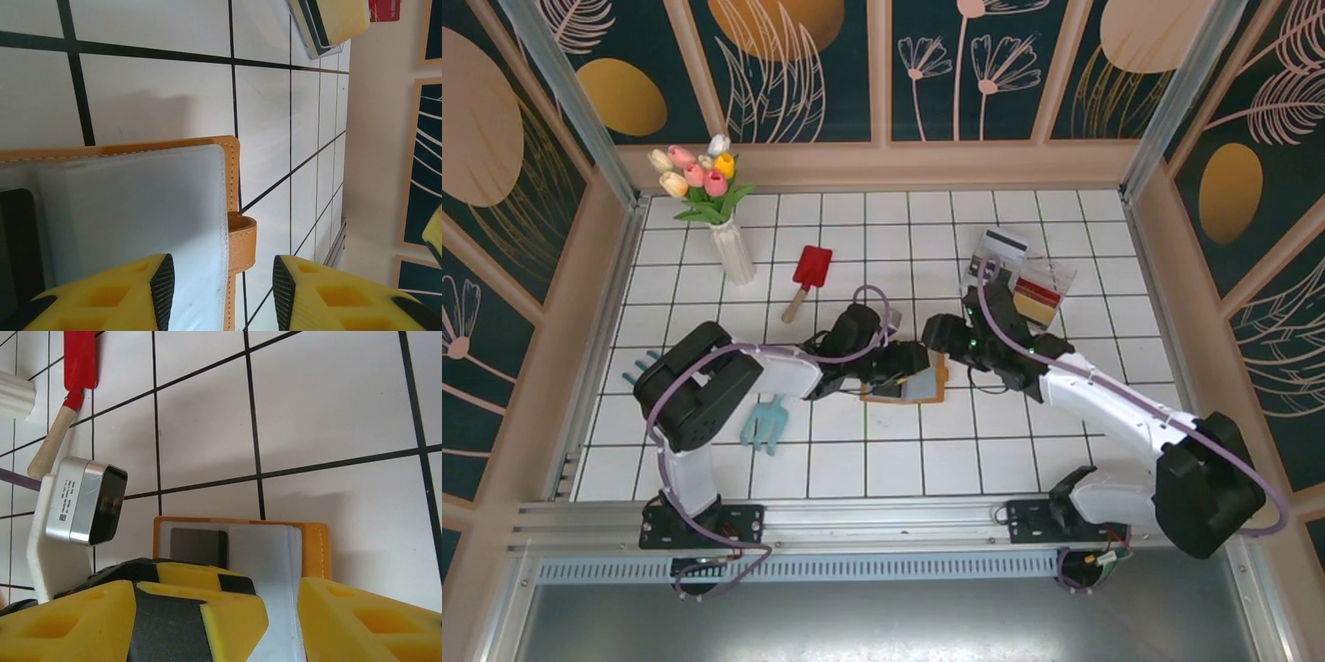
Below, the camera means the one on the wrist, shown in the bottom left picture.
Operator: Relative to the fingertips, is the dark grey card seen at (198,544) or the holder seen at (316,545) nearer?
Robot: the holder
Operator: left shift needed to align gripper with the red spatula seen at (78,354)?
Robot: yes
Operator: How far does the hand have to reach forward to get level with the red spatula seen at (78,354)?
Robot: ~0.311 metres
